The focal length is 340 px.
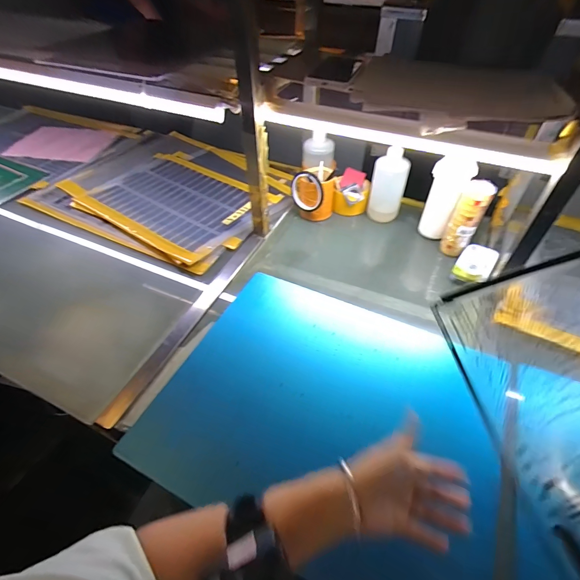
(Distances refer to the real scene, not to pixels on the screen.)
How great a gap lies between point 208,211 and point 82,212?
1.032 feet

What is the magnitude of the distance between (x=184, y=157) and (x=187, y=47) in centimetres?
64.0

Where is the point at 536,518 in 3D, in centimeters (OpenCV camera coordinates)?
(19.1, 17.7, 26.2)

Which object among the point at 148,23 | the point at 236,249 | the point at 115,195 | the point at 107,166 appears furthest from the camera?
the point at 148,23

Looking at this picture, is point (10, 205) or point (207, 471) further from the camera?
point (10, 205)

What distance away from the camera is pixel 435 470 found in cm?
38.0

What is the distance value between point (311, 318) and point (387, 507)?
0.314m

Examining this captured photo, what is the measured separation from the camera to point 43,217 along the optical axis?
85.6 centimetres

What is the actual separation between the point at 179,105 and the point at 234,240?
770 mm

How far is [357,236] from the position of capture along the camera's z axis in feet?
2.730

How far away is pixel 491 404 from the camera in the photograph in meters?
0.279

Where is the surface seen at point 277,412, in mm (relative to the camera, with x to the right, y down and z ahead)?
(-20, 190, 523)

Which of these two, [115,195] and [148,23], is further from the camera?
[148,23]

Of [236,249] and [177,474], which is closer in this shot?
[177,474]

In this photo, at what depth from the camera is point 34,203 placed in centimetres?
82.0

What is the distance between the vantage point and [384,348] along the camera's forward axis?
0.571 metres

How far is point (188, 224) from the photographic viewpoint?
0.774m

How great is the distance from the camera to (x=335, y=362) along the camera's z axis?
56.3cm

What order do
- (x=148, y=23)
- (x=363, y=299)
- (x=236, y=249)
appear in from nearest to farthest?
(x=363, y=299)
(x=236, y=249)
(x=148, y=23)

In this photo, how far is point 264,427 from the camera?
1.679ft

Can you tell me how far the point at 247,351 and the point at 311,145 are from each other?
507 millimetres

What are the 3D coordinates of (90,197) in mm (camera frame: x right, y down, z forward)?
(-492, -229, 833)

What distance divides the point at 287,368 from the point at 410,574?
302 mm
